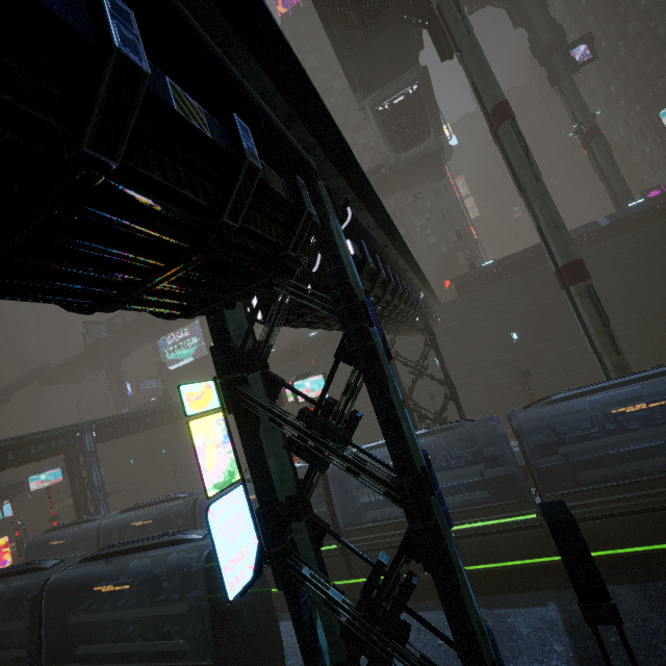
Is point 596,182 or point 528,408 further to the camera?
point 596,182

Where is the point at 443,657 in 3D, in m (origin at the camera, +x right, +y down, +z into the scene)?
(3.59, 10.51, 10.80)

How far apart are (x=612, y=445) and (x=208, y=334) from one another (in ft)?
173

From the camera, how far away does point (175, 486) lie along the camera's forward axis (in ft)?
136

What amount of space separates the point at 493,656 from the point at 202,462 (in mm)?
5389

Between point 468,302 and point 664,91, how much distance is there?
154 feet

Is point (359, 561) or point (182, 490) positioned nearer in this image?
point (359, 561)

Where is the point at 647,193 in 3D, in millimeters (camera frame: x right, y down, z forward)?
(35361, -15722, 37406)

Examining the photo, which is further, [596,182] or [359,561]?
[596,182]

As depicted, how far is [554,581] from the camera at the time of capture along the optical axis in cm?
1232

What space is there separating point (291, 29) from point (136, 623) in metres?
67.9

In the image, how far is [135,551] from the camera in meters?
11.8

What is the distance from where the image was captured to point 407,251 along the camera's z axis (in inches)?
489

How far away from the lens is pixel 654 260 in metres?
25.0

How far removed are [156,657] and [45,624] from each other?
4871 mm

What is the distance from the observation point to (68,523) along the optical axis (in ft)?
76.7

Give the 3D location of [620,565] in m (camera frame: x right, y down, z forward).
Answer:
(10.38, 8.39, 12.02)

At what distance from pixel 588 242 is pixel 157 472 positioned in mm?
52413

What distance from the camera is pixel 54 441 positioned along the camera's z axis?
27.0m

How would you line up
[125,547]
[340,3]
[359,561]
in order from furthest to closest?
[340,3], [359,561], [125,547]

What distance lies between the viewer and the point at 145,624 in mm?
12680

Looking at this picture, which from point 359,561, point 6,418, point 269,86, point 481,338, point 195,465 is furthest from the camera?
point 6,418

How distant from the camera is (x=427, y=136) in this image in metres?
29.0
